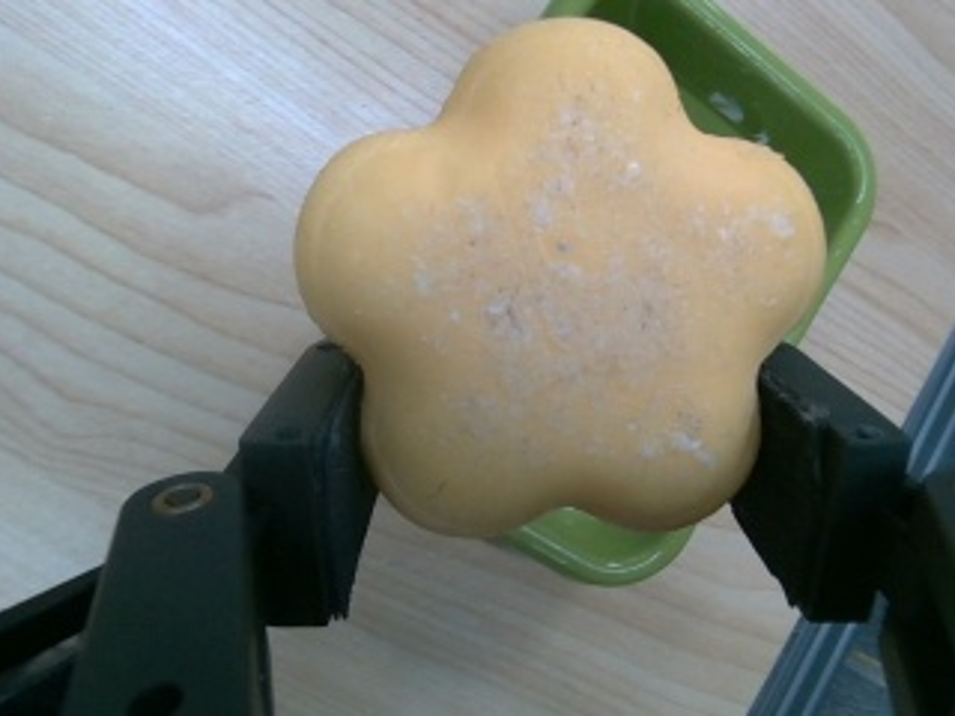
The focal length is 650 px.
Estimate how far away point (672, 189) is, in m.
0.07
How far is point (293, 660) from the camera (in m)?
0.17
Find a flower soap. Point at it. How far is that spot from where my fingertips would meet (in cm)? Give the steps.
Where the fingertips would meet: at (560, 395), depth ≈ 11.2 cm
Flower soap: at (565, 275), depth ≈ 6.9 cm
Ahead = object depth - fingertip depth = 6.9 - 11.2 = -4.3 cm
Right of the fingertips ≈ -0.3 cm
Down from the fingertips ≈ -1.5 cm
Total distance = √(ahead² + right² + down²) = √((-4.3)² + (-0.3)² + (-1.5)²) = 4.6 cm
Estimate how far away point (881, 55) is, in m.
0.20
